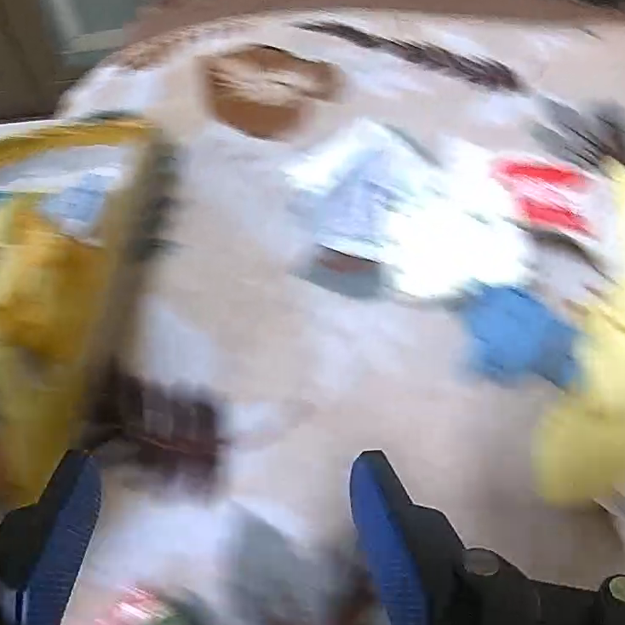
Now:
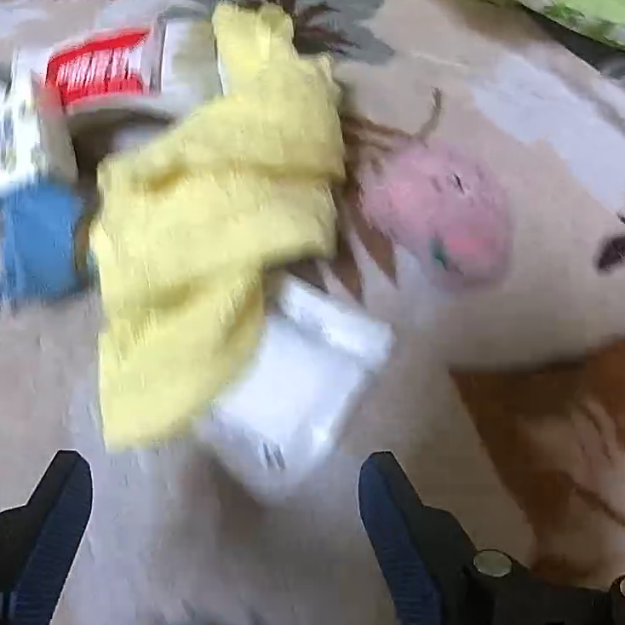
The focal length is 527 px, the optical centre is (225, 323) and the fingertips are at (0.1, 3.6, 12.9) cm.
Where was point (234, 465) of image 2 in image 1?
[622, 531]
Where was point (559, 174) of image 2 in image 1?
out of view
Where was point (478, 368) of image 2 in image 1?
out of view
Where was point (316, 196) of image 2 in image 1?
out of view
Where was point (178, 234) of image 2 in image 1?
out of view
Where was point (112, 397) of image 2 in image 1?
[554, 470]
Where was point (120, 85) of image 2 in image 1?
[573, 222]
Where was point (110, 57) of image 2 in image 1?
[559, 191]
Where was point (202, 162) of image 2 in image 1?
out of view
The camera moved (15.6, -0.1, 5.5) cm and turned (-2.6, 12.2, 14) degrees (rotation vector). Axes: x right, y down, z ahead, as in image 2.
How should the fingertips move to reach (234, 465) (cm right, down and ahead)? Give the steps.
In image 1: (622, 531)
Lens distortion: too large to triangulate
Estimated depth ≈ 16.5 cm
Right of the camera ≈ 0.3 cm
Down from the camera ≈ 4.6 cm
Offset = (right, down, depth) − fingertips = (0.3, 4.6, 16.5) − (0.1, 3.6, 12.9) = (0.2, 1.0, 3.6) cm
If I closed now, would that point be between the fingertips? no
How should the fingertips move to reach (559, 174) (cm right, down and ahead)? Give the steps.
In image 1: out of view, so can't triangulate
Estimated depth ≈ 19.4 cm
Right of the camera ≈ 14.9 cm
Down from the camera ≈ -6.7 cm
Offset = (right, down, depth) − fingertips = (14.9, -6.7, 19.4) − (0.1, 3.6, 12.9) = (14.8, -10.3, 6.5) cm
If I closed now, would that point be between the fingertips? no
